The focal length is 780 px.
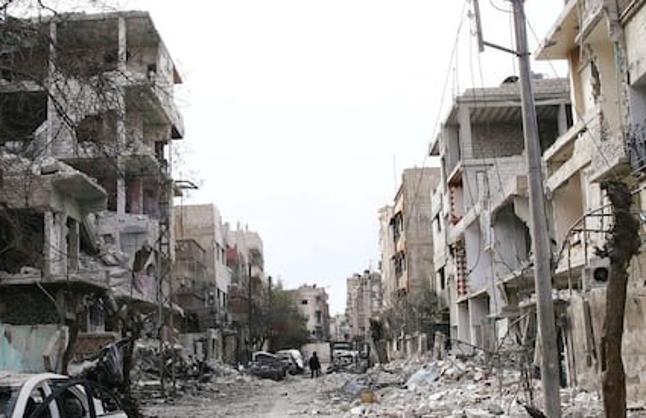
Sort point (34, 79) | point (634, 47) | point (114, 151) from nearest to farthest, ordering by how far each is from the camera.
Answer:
point (34, 79) < point (114, 151) < point (634, 47)

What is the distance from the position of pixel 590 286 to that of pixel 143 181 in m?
25.6

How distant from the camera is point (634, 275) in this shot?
2017 cm

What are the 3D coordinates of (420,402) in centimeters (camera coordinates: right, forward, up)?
(269, 2194, -541)

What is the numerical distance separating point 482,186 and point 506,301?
623cm

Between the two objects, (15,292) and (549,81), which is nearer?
(15,292)

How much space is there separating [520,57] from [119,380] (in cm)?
1089

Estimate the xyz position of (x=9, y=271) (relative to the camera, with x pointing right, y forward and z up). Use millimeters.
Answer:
(-11380, 27481, -2262)

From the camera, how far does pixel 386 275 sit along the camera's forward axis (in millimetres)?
74991

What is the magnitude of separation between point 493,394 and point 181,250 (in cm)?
3602

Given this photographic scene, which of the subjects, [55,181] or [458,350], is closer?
[55,181]

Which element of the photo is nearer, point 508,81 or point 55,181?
point 55,181

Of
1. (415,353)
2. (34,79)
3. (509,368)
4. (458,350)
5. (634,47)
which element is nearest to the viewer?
(34,79)

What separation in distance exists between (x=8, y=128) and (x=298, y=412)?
36.3 feet

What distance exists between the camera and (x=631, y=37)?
1998 centimetres

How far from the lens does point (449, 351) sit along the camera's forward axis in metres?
39.0

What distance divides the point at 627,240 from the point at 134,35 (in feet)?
106

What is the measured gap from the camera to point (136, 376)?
3159 cm

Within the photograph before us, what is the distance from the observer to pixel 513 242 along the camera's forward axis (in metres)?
35.4

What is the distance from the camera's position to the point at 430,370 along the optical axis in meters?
29.8

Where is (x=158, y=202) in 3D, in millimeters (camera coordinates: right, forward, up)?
(-8368, 39142, 303)

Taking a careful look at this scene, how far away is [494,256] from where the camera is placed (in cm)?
3526

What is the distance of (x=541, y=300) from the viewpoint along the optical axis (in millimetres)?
13634
